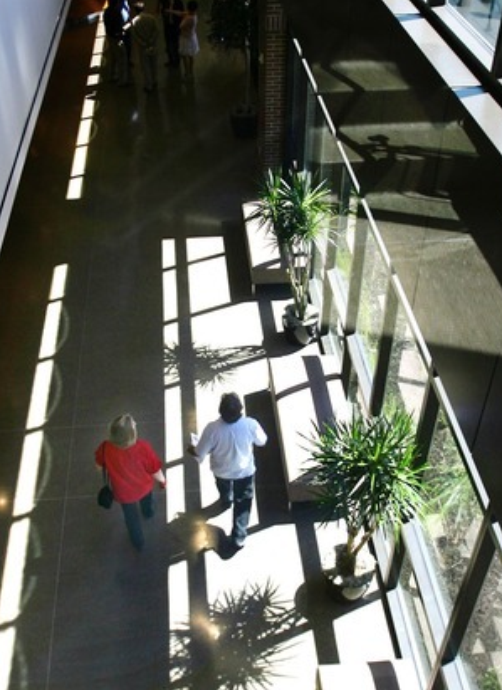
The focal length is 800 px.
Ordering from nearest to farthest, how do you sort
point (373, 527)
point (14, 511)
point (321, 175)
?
point (373, 527), point (14, 511), point (321, 175)

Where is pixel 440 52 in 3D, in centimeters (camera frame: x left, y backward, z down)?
(-96, -435, -148)

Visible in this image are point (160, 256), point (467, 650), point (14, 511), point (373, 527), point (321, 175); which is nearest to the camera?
point (467, 650)

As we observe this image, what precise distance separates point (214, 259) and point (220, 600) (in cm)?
541

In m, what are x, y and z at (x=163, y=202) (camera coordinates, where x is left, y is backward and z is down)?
(1.27, -11.88, -2.04)

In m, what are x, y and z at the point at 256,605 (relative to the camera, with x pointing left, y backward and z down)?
(-0.04, -6.00, 1.99)

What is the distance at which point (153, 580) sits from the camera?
20.3 ft

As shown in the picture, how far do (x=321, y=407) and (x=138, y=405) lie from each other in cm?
189

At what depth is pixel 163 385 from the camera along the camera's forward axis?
27.1 feet

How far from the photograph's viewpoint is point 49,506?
6.87 meters

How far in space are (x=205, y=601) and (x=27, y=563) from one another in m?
1.52

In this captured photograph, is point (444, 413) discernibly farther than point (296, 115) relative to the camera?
No

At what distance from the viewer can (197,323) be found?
926 cm

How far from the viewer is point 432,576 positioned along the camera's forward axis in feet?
17.4

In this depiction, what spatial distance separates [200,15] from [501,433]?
18256mm

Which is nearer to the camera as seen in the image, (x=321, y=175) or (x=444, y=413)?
(x=444, y=413)

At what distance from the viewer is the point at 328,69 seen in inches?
296

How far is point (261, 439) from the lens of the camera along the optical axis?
6.27m

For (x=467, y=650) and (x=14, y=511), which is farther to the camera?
(x=14, y=511)

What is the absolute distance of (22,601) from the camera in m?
6.03

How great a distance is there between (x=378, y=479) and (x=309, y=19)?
500cm

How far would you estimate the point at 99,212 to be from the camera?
11.7 meters

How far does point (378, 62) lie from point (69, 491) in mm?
4237
